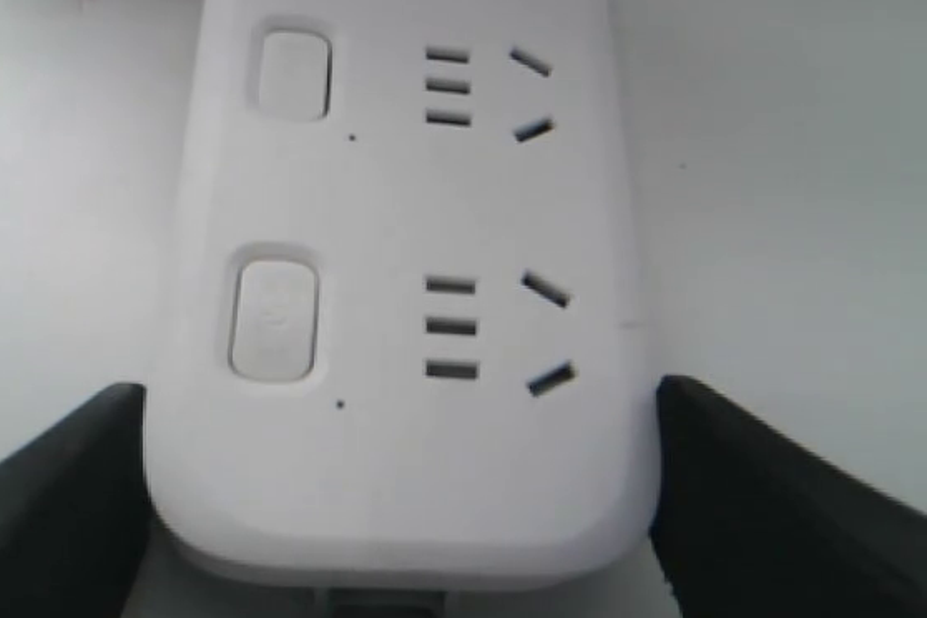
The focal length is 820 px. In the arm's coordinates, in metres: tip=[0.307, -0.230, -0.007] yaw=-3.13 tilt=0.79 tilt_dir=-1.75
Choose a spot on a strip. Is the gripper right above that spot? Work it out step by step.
Strip: at (396, 226)
Going straight down, the gripper lands at: (403, 473)
Gap right in the picture: about -0.005 m
Gap up in the picture: about 0.030 m
Picture right, in the arm's axes = (cos(yaw), sin(yaw)) = (cos(-3.13), sin(-3.13)) = (-1.000, -0.012)
Picture up, in the arm's axes = (-sin(yaw), cos(yaw)) = (0.012, -1.000)
Move = gap right * picture right + gap up * picture up = -0.005 * (-1.000, -0.012) + 0.030 * (0.012, -1.000) = (0.005, -0.030) m
Target = tip + move = (0.307, -0.230) + (0.005, -0.030) = (0.312, -0.260) m
Distance to move = sqrt(0.005^2 + (-0.030)^2) = 0.030 m
Lined up (within 0.02 m)? 0.030 >= 0.02, so no
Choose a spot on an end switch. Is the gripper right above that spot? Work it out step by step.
End switch: at (274, 318)
Going straight down, the gripper lands at: (403, 473)
Gap right in the picture: about -0.021 m
Gap up in the picture: about 0.015 m
Picture right, in the arm's axes = (cos(yaw), sin(yaw)) = (cos(-3.13), sin(-3.13)) = (-1.000, -0.012)
Picture up, in the arm's axes = (-sin(yaw), cos(yaw)) = (0.012, -1.000)
Move = gap right * picture right + gap up * picture up = -0.021 * (-1.000, -0.012) + 0.015 * (0.012, -1.000) = (0.021, -0.015) m
Target = tip + move = (0.307, -0.230) + (0.021, -0.015) = (0.328, -0.245) m
Distance to move = sqrt(0.021^2 + (-0.015)^2) = 0.026 m
Lined up (within 0.02 m)? 0.026 >= 0.02, so no
